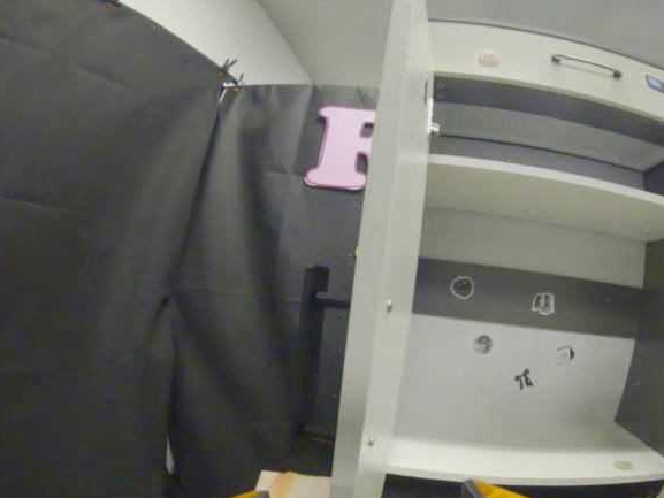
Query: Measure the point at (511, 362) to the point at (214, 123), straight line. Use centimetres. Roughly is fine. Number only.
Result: 128
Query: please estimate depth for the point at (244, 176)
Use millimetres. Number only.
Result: 1173
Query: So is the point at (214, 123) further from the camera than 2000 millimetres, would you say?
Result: no
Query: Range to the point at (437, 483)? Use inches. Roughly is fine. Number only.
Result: 25
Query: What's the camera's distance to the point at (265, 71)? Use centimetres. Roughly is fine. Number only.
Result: 221
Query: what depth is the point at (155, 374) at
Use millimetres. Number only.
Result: 940
